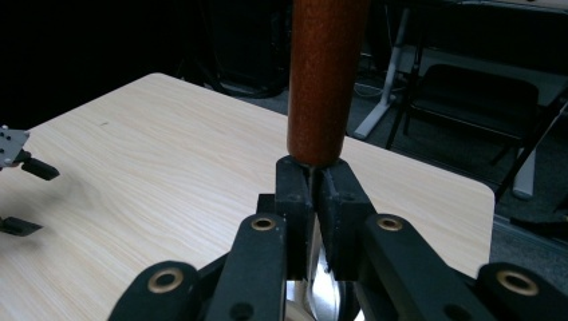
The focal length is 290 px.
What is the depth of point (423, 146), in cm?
146.3
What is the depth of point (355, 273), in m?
0.08
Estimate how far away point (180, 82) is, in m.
0.72
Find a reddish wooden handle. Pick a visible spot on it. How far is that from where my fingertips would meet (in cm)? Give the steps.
Where the fingertips would meet: pixel (306, 177), depth ≈ 11.2 cm
Reddish wooden handle: pixel (328, 20), depth ≈ 6.8 cm
Ahead = object depth − fingertip depth = 6.8 − 11.2 = -4.4 cm
Right of the fingertips ≈ 0.2 cm
Down from the fingertips ≈ -3.9 cm
Distance = √(ahead² + right² + down²) = √((-4.4)² + 0.2² + (-3.9)²) = 5.9 cm
